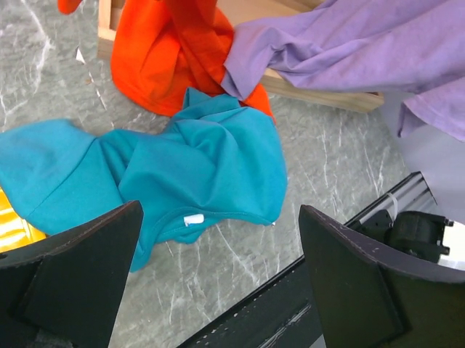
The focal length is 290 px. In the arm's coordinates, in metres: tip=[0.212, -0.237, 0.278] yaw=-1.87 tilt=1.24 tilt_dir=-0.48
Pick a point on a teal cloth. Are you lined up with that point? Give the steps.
Teal cloth: pixel (215, 166)
Where the gripper would land if lowered vertically: (134, 242)
Gap right in the image ≈ 0.075 m
Gap up in the image ≈ 0.093 m
Image right, in the arm's axes = (cos(yaw), sin(yaw)) = (cos(-1.87), sin(-1.87)) = (-0.295, -0.956)
Image up, in the arm's axes = (-sin(yaw), cos(yaw)) = (0.956, -0.295)
Move = gap right × image right + gap up × image up = 0.075 × (-0.295, -0.956) + 0.093 × (0.956, -0.295) = (0.067, -0.099) m
New position = tip + move = (0.212, -0.237) + (0.067, -0.099) = (0.279, -0.336) m
Length of the move = √(0.067² + (-0.099)²) = 0.120 m
Lined up (within 0.02 m)? 0.120 ≥ 0.02, so no
